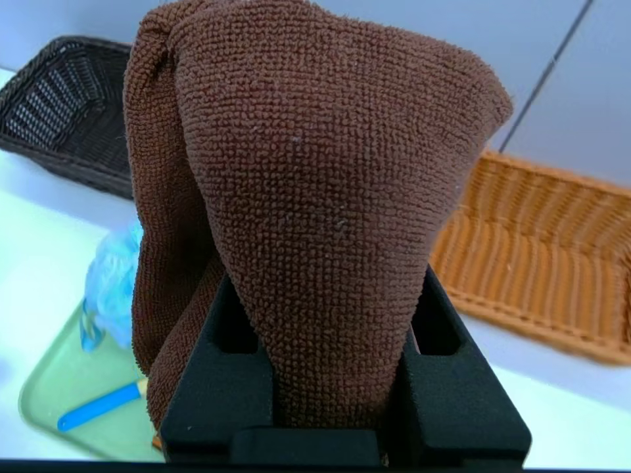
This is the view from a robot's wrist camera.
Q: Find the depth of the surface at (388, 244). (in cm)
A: That's 6.8 centimeters.
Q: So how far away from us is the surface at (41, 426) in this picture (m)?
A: 0.393 meters.
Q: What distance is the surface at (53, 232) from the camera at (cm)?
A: 51.3 centimeters.
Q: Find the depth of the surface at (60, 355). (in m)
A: Estimated at 0.429 meters.
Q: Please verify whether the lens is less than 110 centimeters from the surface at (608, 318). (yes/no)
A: Yes.
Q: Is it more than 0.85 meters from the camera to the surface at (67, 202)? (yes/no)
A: No.
